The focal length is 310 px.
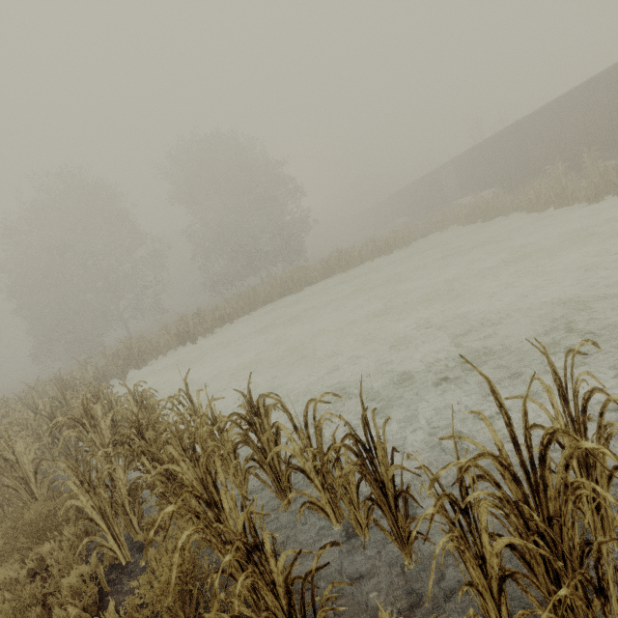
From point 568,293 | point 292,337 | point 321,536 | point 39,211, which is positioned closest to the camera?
point 321,536

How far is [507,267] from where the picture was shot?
11.3 meters

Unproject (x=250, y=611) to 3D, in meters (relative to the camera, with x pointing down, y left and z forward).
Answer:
(2.47, 0.48, 2.52)

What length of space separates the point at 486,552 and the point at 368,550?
1679mm

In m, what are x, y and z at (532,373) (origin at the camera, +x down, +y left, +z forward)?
(1.03, -3.58, 4.95)

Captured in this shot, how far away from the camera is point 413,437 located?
4.49 meters

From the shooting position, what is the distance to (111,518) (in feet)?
13.1

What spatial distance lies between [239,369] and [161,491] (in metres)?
7.47

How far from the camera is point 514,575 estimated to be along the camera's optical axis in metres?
1.76

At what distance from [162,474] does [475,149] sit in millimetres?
30291

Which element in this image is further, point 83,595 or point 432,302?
point 432,302

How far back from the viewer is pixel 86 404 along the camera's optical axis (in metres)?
5.66

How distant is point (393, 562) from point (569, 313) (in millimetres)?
6183

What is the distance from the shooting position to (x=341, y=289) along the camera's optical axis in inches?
806

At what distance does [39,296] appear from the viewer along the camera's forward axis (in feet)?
96.9

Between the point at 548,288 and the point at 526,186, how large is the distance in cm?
1468

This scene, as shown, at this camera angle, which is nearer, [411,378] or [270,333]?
[411,378]

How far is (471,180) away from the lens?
2705 cm

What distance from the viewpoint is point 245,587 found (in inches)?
100

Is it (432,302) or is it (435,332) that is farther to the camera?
(432,302)

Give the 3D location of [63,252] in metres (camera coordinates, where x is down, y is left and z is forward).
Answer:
(-4.81, 20.91, 26.30)

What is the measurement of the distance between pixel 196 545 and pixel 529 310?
7.95 m

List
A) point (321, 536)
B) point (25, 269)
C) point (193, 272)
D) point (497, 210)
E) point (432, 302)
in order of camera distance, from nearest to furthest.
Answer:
point (321, 536), point (432, 302), point (497, 210), point (25, 269), point (193, 272)
